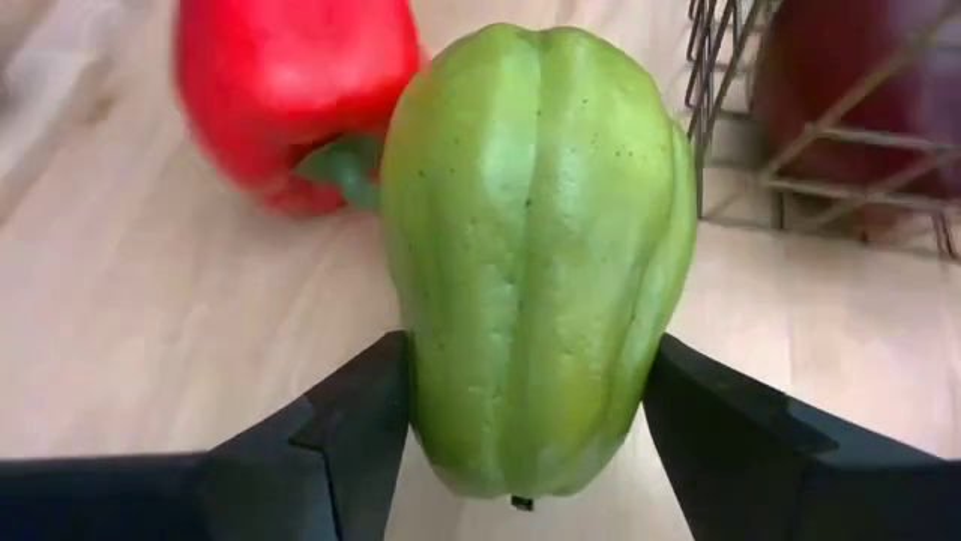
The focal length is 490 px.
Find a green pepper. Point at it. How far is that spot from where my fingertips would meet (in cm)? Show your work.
Where the fingertips would meet: at (530, 355), depth ≈ 10.9 cm
Green pepper: at (535, 257), depth ≈ 8.5 cm
Ahead = object depth - fingertip depth = 8.5 - 10.9 = -2.4 cm
Right of the fingertips ≈ -0.2 cm
Down from the fingertips ≈ -2.1 cm
Straight-line distance = sqrt(ahead^2 + right^2 + down^2) = sqrt((-2.4)^2 + (-0.2)^2 + (-2.1)^2) = 3.2 cm
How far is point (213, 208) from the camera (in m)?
0.181
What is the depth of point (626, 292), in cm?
8.9
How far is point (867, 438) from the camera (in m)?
0.064
